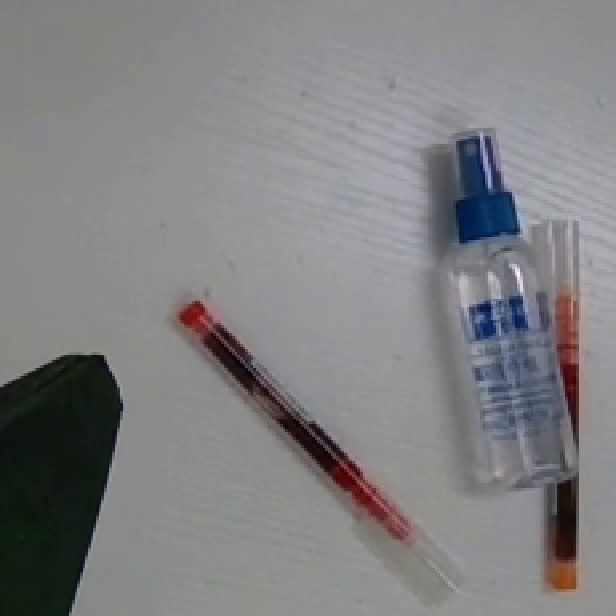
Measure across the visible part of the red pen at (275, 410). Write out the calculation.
Physical span: about 14.2 cm
Edges: (178, 309), (449, 592)
Span in pixels = sqrt((449 - 178)^2 + (592 - 309)^2) = 392 px
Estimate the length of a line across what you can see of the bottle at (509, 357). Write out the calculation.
Physical span: about 13.1 cm
Edges: (480, 130), (527, 487)
Span in pixels = sqrt((527 - 480)^2 + (487 - 130)^2) = 360 px
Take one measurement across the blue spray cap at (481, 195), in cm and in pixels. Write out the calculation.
Physical span: about 3.9 cm
Edges: (470, 131), (489, 236)
Span in pixels = sqrt((489 - 470)^2 + (236 - 131)^2) = 107 px
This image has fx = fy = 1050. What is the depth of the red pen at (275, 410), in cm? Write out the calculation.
Depth = focal length * physical span / span in pixels = 1050 * 14.2 / 392 = 38.0 cm
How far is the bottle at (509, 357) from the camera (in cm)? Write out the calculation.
Depth = focal length * physical span / span in pixels = 1050 * 13.1 / 360 = 38.2 cm
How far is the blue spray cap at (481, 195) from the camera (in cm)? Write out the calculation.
Depth = focal length * physical span / span in pixels = 1050 * 3.9 / 107 = 38.3 cm
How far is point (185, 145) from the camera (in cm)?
36.2
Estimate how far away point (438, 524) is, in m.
0.383
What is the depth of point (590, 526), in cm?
40.6
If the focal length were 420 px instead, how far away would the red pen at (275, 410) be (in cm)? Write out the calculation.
Depth = focal length * physical span / span in pixels = 420 * 14.2 / 392 = 15.2 cm
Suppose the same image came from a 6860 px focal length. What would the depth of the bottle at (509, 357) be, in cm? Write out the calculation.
Depth = focal length * physical span / span in pixels = 6860 * 13.1 / 360 = 249.6 cm
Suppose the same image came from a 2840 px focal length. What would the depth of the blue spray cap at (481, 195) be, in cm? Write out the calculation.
Depth = focal length * physical span / span in pixels = 2840 * 3.9 / 107 = 103.5 cm
